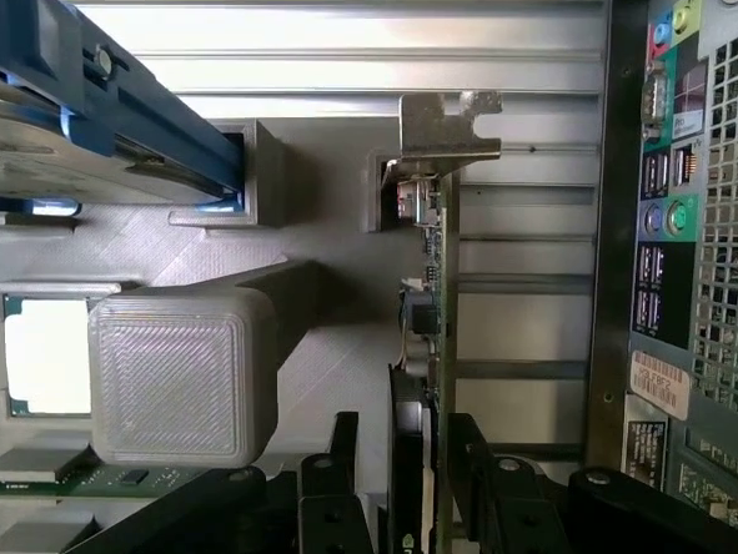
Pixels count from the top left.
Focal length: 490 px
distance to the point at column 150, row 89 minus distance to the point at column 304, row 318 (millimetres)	-77
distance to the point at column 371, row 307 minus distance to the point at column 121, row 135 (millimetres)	120
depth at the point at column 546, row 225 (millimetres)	220
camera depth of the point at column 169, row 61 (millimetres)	217
